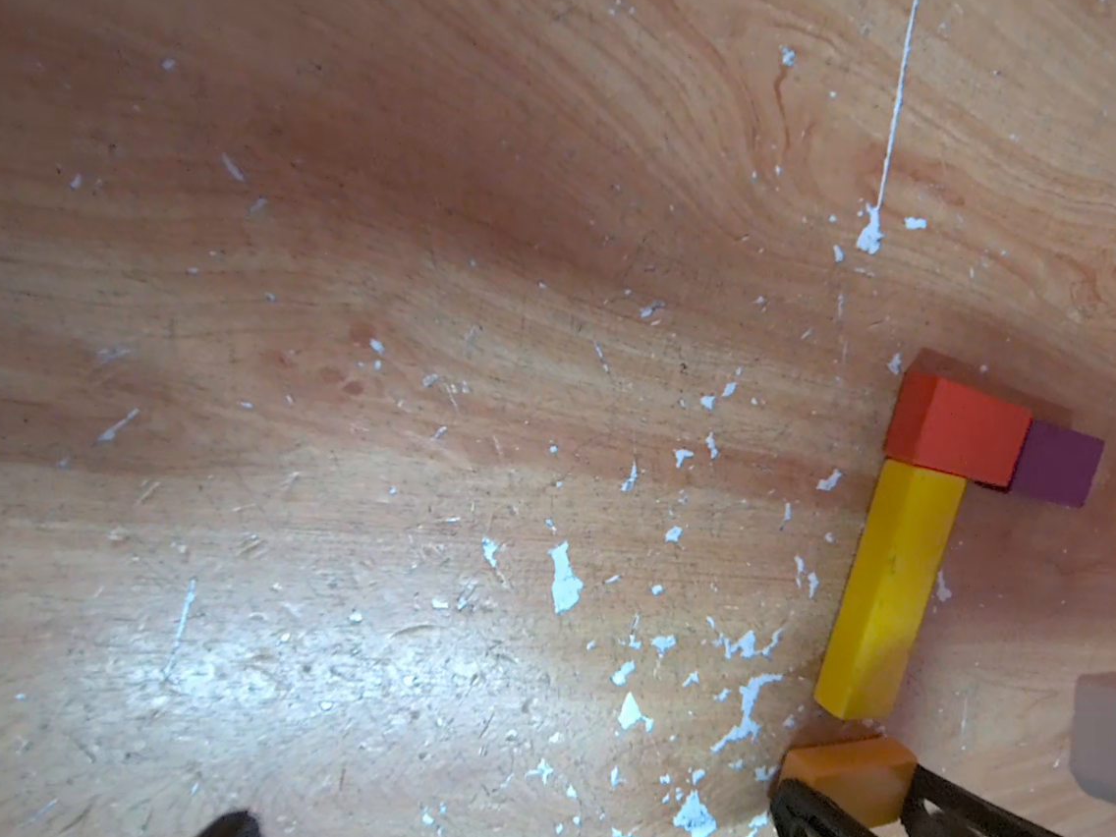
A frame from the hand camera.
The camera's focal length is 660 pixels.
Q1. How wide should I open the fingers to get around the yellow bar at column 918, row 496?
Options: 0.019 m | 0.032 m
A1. 0.032 m

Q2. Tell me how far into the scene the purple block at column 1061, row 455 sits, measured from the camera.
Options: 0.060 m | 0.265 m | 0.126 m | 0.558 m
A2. 0.265 m

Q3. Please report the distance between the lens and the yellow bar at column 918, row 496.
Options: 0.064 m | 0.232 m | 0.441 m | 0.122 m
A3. 0.232 m

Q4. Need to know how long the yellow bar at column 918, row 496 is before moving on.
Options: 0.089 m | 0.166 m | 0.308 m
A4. 0.089 m

